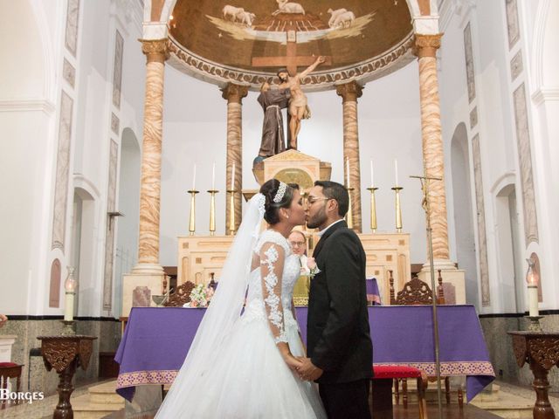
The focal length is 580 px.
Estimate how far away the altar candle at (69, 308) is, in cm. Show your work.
Edge pixels: (69, 292), (68, 321)
True size ≈ 25.3 cm
Size in pixels = √((69 − 68)² + (321 − 292)²) = 29 px
Depth = focal length × true size / size in pixels = 580 × 25.3 / 29 = 506.0 cm
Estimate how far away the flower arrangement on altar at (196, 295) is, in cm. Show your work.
Edge pixels: (182, 306), (214, 287)
True size ≈ 36.4 cm
Size in pixels = √((214 − 182)² + (306 − 287)²) = 37 px
Depth = focal length × true size / size in pixels = 580 × 36.4 / 37 = 570.6 cm
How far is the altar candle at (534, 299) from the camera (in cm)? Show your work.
Edge pixels: (532, 285), (534, 317)
True size ≈ 27.4 cm
Size in pixels = √((534 − 532)² + (317 − 285)²) = 32 px
Depth = focal length × true size / size in pixels = 580 × 27.4 / 32 = 496.6 cm
